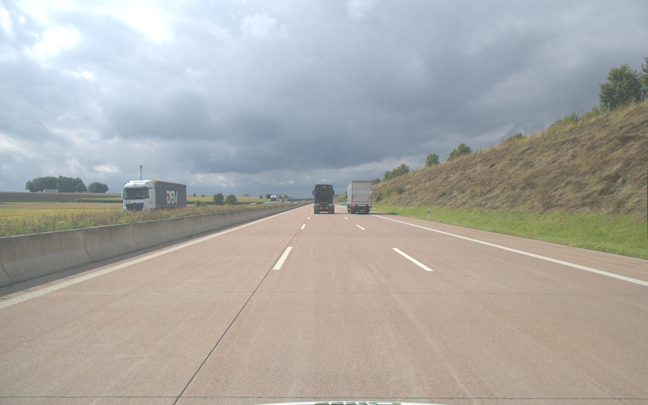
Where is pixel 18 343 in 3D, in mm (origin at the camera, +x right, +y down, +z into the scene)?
(-3363, 1482, 5896)

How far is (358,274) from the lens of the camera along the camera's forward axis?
1134 centimetres

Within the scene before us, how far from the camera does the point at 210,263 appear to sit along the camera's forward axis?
13411mm

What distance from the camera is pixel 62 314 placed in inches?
287

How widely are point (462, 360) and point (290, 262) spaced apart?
856 cm

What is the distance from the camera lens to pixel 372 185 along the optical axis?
6563cm

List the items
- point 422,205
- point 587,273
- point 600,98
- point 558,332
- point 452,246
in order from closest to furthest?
point 558,332 < point 587,273 < point 452,246 < point 600,98 < point 422,205

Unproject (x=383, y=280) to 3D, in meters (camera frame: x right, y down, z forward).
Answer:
(1.05, 1.51, 10.59)

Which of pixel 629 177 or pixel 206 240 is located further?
pixel 629 177

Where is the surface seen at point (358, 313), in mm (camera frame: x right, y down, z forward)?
(403, 1491, 7441)

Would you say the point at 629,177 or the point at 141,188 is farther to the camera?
the point at 141,188

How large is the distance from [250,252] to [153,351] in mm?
10702

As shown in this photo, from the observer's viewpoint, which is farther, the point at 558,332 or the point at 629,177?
the point at 629,177

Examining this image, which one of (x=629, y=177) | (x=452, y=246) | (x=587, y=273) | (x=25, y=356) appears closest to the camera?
(x=25, y=356)

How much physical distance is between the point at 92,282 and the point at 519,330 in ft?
25.3

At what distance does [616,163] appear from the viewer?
1323 inches

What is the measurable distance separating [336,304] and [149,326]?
272 centimetres

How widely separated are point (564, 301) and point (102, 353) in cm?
668

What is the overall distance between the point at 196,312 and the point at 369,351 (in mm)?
3123

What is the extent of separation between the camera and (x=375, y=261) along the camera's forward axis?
45.5 feet

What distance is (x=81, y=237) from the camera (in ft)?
43.2

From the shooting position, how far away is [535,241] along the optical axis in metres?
21.2

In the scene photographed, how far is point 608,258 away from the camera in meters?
15.1
